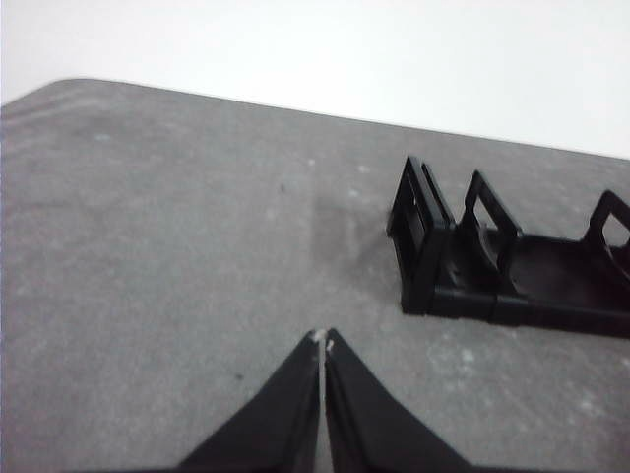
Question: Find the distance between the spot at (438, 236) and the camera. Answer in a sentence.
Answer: The spot at (438, 236) sits about 293 mm away.

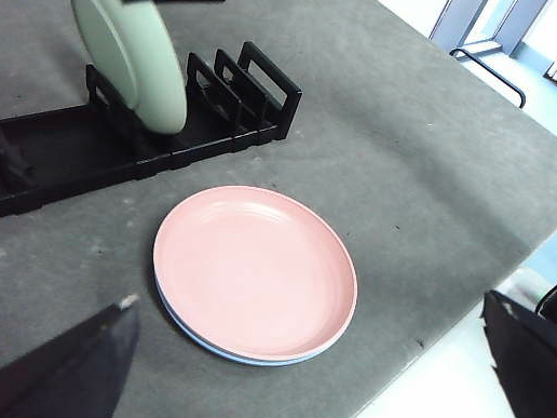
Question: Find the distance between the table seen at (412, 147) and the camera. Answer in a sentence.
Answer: The table seen at (412, 147) sits about 754 mm away.

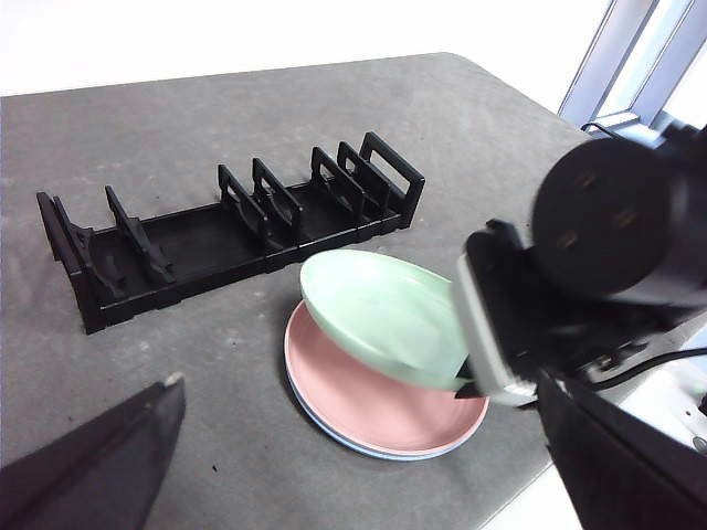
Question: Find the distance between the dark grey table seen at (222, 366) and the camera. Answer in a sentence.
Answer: The dark grey table seen at (222, 366) sits about 467 mm away.

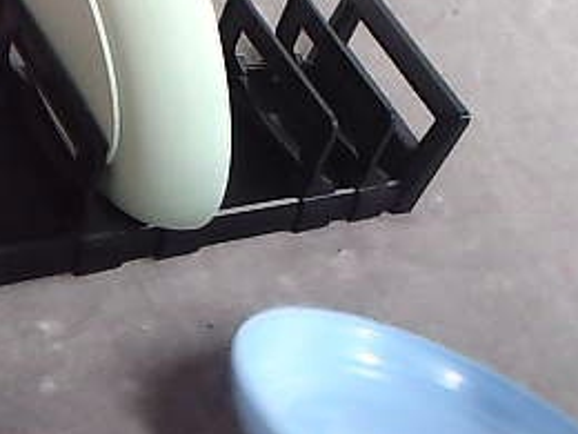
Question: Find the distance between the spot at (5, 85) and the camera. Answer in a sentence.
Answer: The spot at (5, 85) sits about 515 mm away.

